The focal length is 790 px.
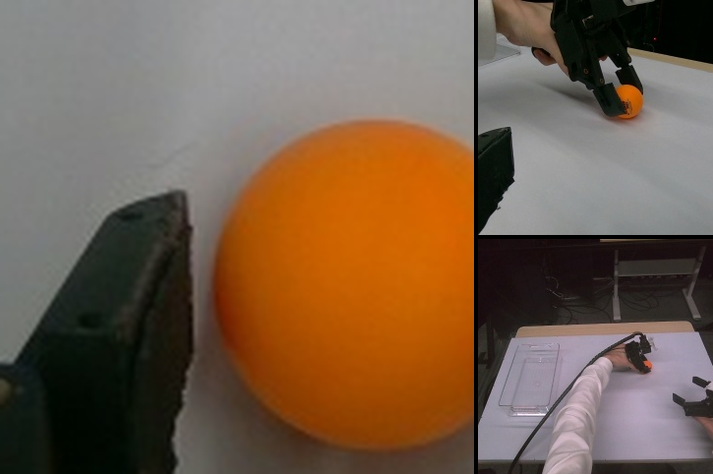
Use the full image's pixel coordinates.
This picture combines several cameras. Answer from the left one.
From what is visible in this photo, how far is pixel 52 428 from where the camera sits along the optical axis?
7.2 cm

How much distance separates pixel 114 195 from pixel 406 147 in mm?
64

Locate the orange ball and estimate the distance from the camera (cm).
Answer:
(377,282), 7.5 cm

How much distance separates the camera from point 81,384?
70 mm

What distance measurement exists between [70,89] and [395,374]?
0.258 ft

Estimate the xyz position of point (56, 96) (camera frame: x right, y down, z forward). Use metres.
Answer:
(-0.031, -0.024, 0.137)

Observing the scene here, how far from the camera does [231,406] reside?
0.125m

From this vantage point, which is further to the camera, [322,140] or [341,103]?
[341,103]

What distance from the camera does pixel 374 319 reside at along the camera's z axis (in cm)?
7.6

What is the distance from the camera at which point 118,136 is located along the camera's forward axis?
0.442 ft

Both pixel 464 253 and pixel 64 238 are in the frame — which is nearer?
pixel 464 253

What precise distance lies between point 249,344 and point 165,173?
0.056 metres

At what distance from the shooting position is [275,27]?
0.443ft

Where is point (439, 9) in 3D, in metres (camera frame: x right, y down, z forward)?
(0.035, -0.039, 0.132)

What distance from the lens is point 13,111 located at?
0.138 meters

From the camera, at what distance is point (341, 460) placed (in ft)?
0.397
